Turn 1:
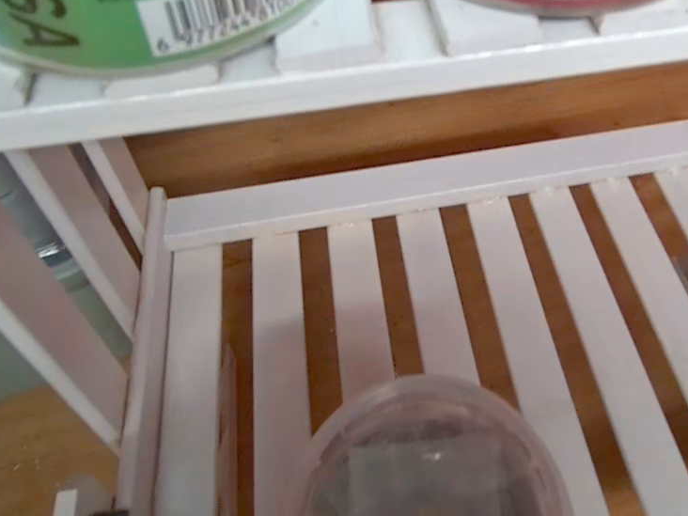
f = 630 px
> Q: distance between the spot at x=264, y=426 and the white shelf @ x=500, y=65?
6.1 in.
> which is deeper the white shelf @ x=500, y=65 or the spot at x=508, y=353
The spot at x=508, y=353.
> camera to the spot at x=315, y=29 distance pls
4.8 in.
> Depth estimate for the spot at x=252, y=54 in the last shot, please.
4.8 in.
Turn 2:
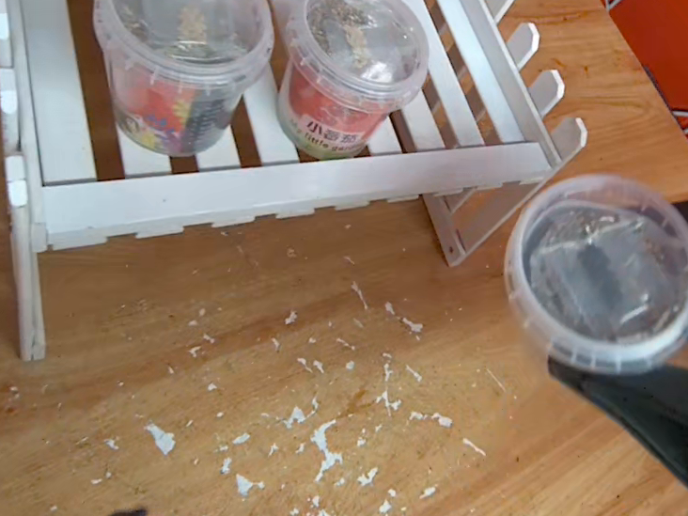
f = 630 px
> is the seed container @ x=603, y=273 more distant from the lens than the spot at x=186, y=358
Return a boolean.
False
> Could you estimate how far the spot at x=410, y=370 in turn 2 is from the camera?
17.9 in.
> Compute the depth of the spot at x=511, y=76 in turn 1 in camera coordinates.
4.9 in.
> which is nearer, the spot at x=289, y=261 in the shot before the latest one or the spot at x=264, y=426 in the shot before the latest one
The spot at x=264, y=426 in the shot before the latest one.
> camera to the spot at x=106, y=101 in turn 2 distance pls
12.5 in.
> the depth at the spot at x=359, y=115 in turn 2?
11.9 in.
